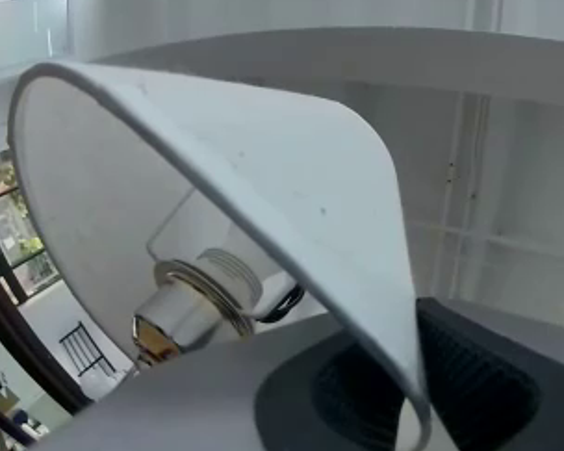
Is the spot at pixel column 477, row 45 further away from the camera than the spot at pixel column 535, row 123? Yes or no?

no

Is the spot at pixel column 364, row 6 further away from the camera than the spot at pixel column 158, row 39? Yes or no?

no

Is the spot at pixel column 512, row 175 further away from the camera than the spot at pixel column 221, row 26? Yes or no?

no

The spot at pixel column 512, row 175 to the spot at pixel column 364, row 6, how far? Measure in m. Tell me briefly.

Looks like 1.95 metres.

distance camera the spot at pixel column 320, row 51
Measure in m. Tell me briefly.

I'd estimate 1.04 metres.

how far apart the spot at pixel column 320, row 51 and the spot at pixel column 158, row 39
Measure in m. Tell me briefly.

Best guess: 3.65 metres.

